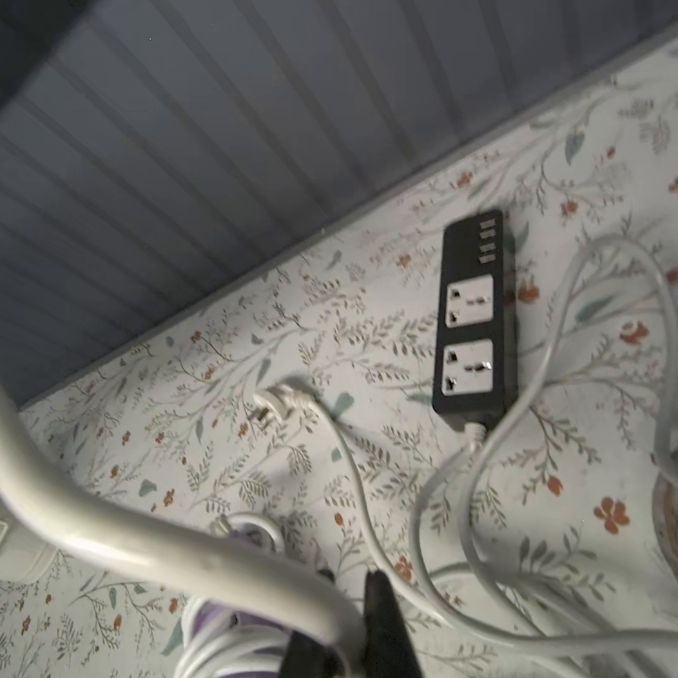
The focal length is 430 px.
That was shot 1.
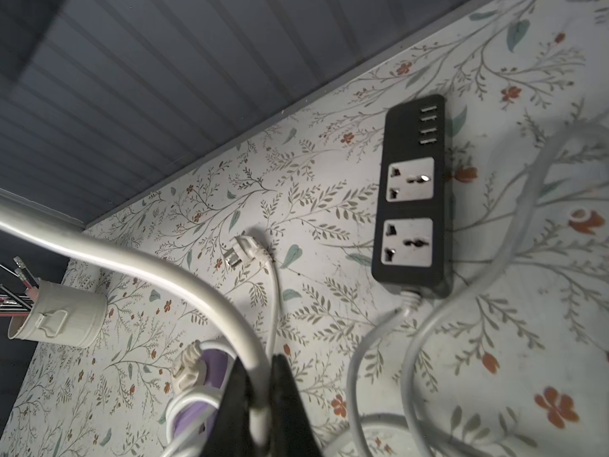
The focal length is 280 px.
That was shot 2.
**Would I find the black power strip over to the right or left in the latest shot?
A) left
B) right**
B)

